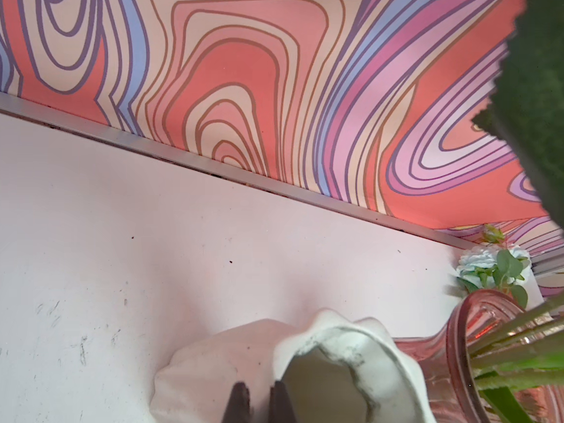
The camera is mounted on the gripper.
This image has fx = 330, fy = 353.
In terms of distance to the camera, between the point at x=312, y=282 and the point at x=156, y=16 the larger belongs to the point at x=312, y=282.
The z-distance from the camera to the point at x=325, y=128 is 17 inches.
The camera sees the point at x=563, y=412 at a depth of 8 inches.
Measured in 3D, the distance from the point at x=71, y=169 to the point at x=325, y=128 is 12 inches.
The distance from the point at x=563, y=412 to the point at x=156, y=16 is 16 inches.
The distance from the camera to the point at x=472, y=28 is 13 inches.
